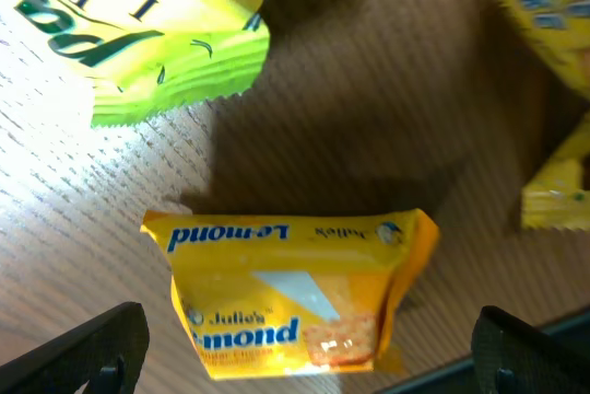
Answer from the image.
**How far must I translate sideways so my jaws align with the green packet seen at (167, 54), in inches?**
Left 0.9 inches.

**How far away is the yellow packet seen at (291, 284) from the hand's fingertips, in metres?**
0.014 metres.

